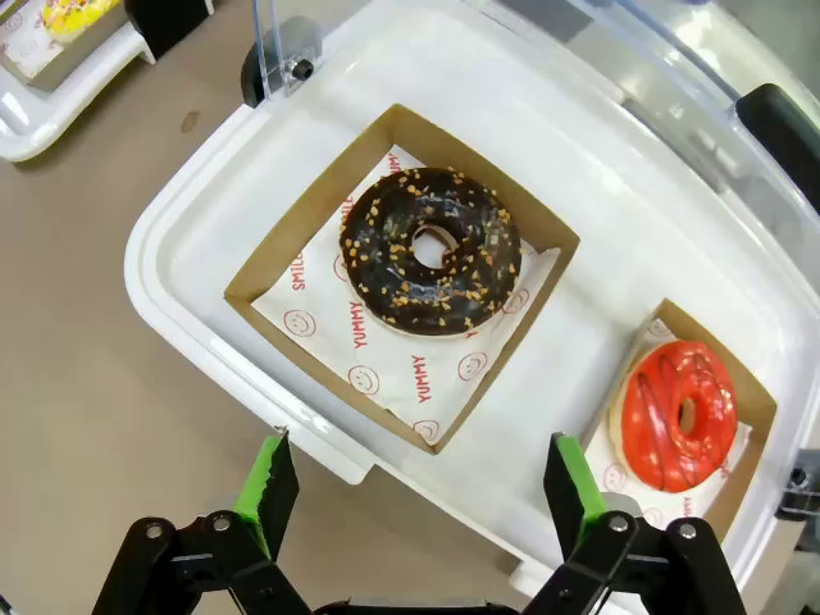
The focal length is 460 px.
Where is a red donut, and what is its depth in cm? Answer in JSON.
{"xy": [673, 419], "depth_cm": 22.5}
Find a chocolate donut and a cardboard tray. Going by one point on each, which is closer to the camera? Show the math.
Chocolate donut: pixel (449, 300), depth ~ 21.6 cm
Cardboard tray: pixel (402, 128), depth ~ 25.0 cm
Compare the depths: 21.6 < 25.0
Closer: chocolate donut
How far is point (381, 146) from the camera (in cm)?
25.3
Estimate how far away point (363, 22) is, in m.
0.259
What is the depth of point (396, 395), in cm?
24.1
